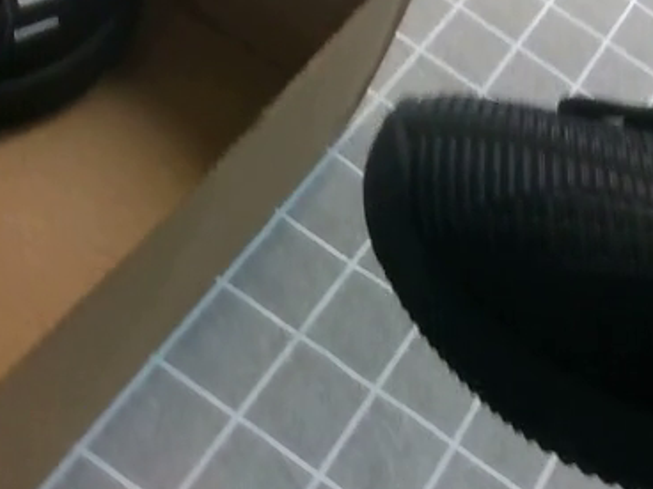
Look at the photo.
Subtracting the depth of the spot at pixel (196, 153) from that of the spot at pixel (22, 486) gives -13.9 cm.
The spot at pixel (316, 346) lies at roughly 44.9 cm from the camera.
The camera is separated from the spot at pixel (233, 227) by 40.3 cm.
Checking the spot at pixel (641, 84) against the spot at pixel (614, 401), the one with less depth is the spot at pixel (614, 401).
